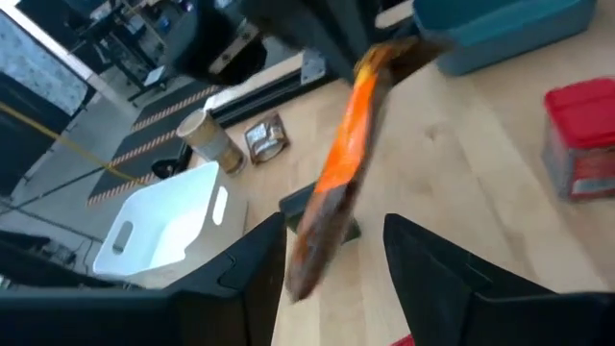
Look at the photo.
From where the picture was taken, the spot at pixel x=201, y=215 is about 502 mm away.
From where the picture was taken, the spot at pixel x=517, y=169 is about 314 mm away.
From where the picture was taken, the spot at pixel x=485, y=200 is about 310 mm away.
